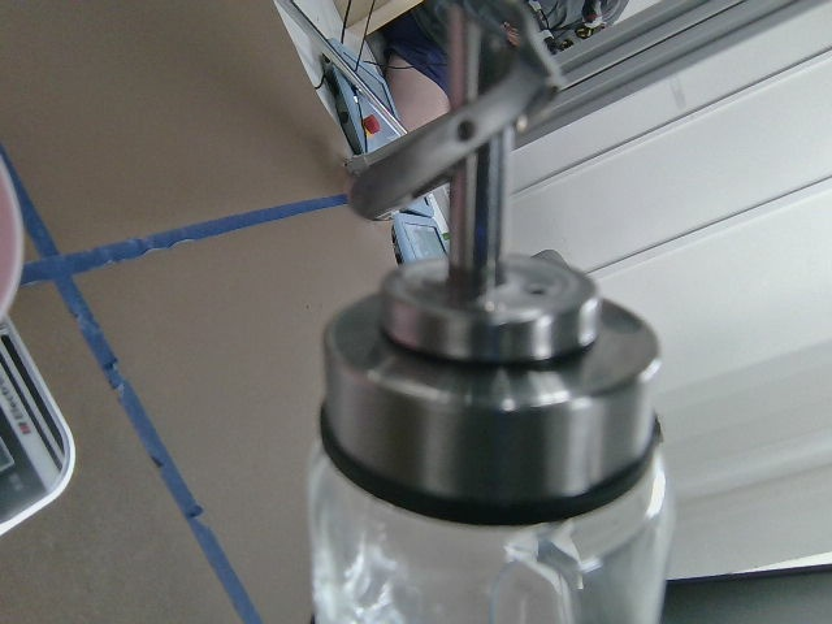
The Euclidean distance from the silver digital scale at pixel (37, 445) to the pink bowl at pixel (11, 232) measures 0.124 m.
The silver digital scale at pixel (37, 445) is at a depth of 0.207 m.
